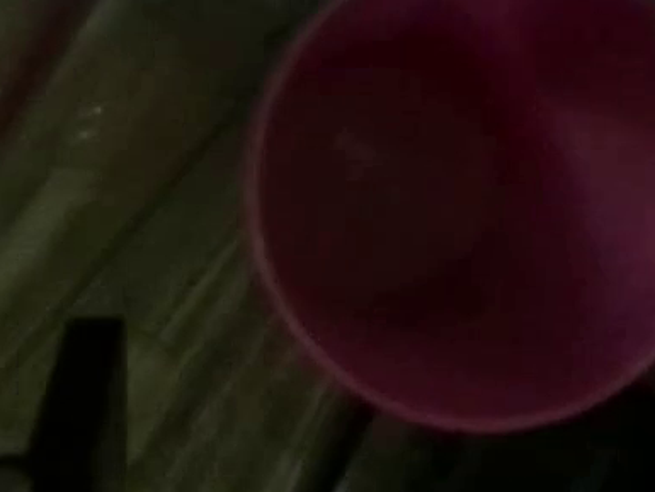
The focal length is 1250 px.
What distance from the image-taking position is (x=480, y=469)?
431 millimetres

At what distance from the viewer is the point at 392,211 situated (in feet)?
0.887

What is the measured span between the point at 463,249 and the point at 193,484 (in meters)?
0.102

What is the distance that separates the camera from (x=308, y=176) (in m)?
0.269

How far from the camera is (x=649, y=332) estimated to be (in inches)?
8.14

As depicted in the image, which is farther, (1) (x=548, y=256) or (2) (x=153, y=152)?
(2) (x=153, y=152)

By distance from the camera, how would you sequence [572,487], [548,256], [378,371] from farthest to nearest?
[572,487], [548,256], [378,371]

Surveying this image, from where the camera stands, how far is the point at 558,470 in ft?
1.389

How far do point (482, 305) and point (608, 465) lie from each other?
0.188 m

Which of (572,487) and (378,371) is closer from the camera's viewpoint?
(378,371)

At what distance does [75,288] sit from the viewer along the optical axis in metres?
0.290

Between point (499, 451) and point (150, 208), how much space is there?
0.603ft

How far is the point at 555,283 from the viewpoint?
9.33 inches

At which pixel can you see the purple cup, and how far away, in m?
(490, 186), 0.267 m

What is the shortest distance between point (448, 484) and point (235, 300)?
0.141 metres

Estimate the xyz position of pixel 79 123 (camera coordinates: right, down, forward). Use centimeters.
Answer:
(-5.5, -2.7, 27.3)

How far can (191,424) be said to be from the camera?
321mm

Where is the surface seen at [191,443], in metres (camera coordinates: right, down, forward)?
(-0.035, 0.051, 0.321)
